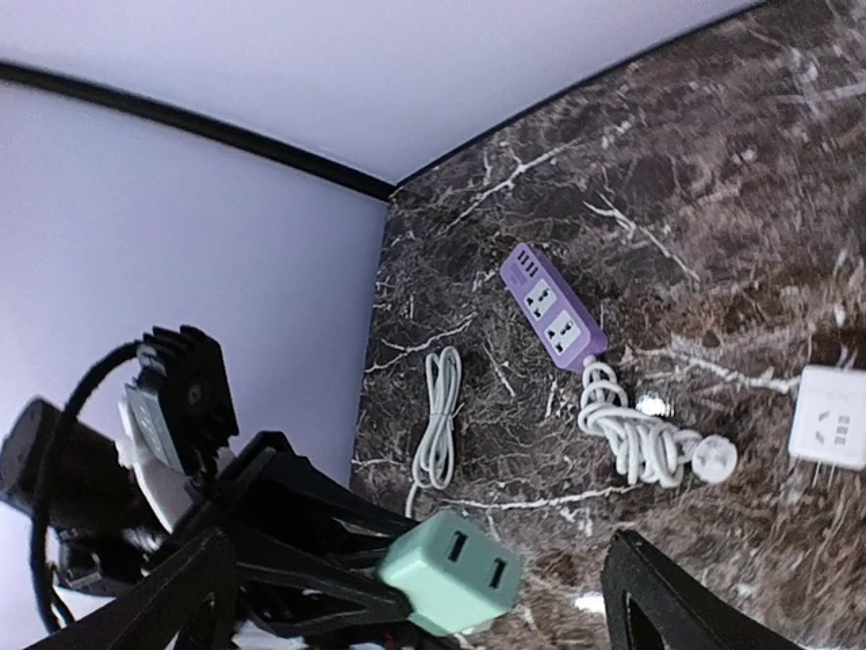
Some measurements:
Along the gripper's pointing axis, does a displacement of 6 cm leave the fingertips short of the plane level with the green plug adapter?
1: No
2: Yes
1
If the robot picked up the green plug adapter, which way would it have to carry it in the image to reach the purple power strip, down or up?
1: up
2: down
1
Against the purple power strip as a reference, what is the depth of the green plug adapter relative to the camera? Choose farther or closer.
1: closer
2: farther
1
